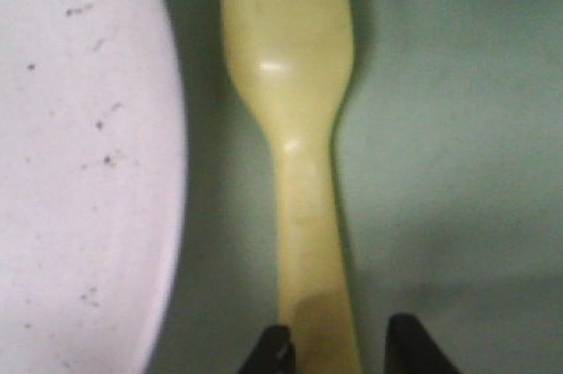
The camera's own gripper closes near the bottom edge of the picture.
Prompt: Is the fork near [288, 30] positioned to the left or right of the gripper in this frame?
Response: left

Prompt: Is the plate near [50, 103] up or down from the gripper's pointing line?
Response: up

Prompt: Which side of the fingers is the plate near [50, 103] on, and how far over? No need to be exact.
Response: 6cm left

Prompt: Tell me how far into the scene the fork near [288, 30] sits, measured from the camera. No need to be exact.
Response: 13cm

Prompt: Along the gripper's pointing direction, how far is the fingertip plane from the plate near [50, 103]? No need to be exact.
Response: 3cm

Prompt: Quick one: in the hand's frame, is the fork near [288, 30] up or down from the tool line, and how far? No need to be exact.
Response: 6cm up

